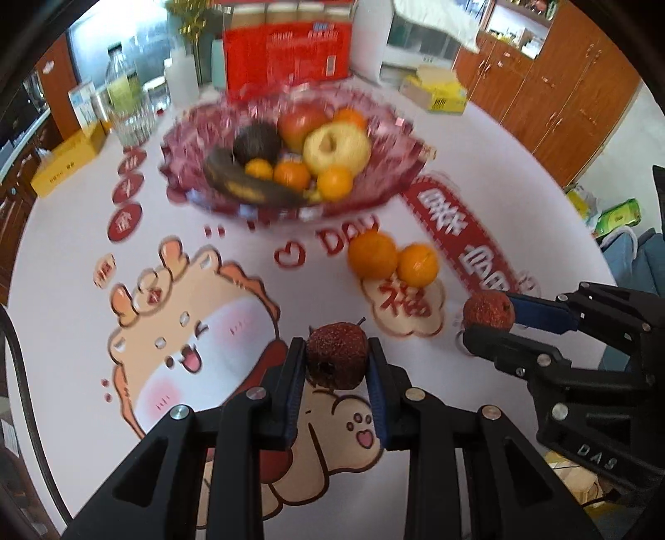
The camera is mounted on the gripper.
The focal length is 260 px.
less depth (point column 471, row 423 vs point column 338, row 146) ... point column 471, row 423
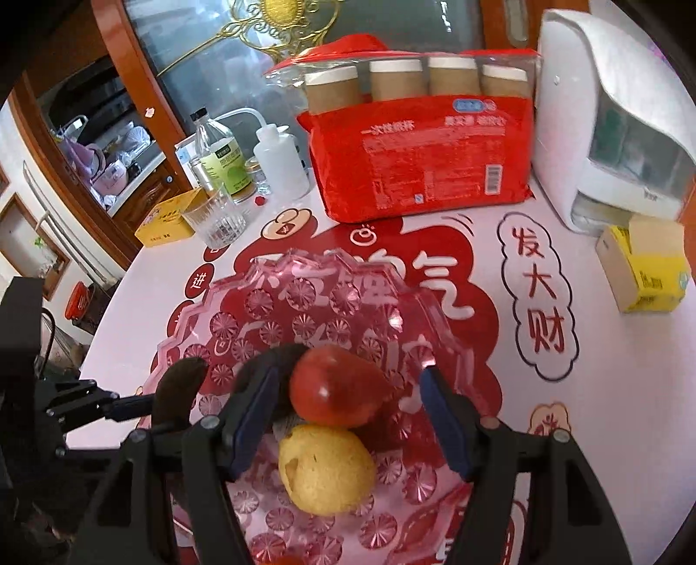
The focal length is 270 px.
less depth (point column 499, row 383 vs point column 212, row 176) ... point column 499, row 383
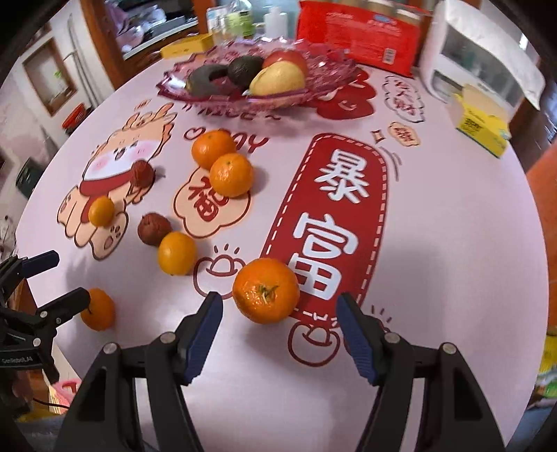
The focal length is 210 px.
less depth (point column 279, row 414 vs point column 269, row 119) ... point column 279, row 414
